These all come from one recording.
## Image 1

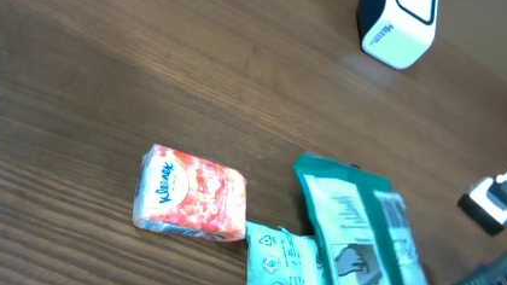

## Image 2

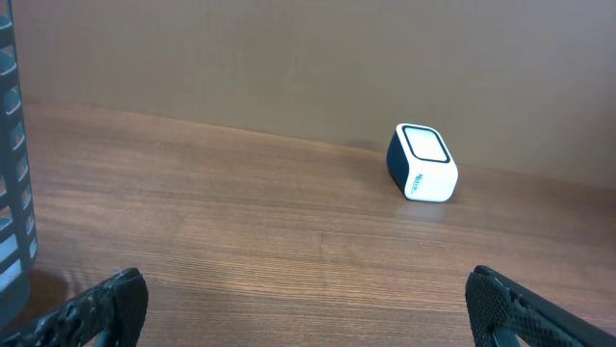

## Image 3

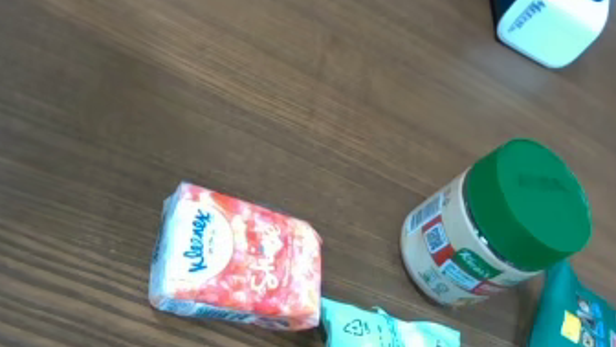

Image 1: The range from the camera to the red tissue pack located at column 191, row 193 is 25.5 cm.
